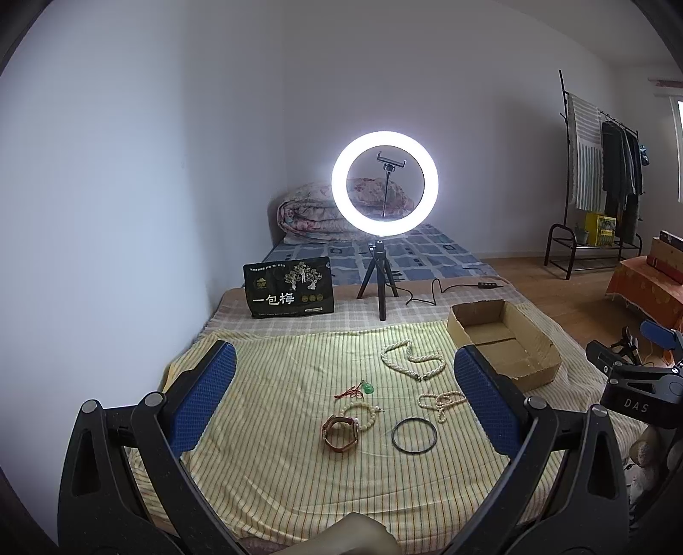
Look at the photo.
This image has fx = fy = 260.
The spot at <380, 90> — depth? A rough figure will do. ~1.5 meters
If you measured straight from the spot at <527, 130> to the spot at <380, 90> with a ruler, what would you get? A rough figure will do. ~1.3 meters
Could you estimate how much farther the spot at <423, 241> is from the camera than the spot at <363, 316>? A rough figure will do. ~0.7 meters
